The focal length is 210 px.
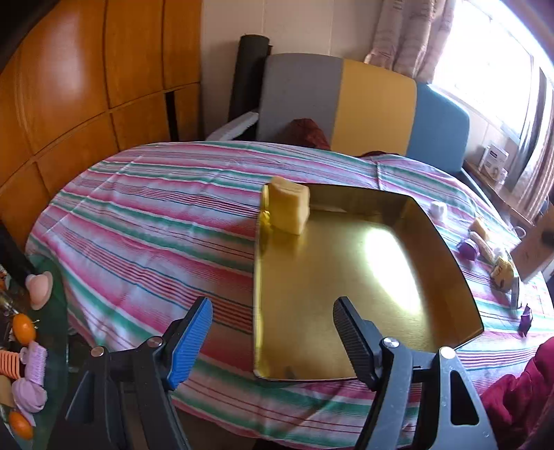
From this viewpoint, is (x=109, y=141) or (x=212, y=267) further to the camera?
(x=109, y=141)

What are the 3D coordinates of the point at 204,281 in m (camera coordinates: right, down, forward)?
(-0.086, 0.050, 0.255)

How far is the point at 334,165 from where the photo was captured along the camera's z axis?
48.8cm

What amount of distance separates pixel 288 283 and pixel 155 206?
29.0 centimetres

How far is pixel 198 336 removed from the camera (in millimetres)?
91

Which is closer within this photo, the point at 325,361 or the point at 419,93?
the point at 325,361

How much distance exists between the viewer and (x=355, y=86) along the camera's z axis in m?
0.737

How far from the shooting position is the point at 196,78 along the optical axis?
0.999 meters

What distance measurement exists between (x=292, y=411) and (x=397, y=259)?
0.259 metres

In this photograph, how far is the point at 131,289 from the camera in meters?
0.233

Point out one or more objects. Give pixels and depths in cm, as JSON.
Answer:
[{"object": "round table", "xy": [146, 221], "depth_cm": 32.9}, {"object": "shallow tray", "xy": [447, 262], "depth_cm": 23.3}, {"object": "yellow sponge block", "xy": [288, 207], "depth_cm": 28.6}]

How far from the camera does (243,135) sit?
40.01 inches

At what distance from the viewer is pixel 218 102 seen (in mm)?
1152

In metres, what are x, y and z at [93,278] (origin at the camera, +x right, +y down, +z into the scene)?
(-0.271, 0.056, 0.235)

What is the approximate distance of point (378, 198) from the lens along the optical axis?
1.105ft

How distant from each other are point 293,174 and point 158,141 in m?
0.898

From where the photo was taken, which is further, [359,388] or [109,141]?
[109,141]

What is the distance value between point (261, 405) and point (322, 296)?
0.144 metres
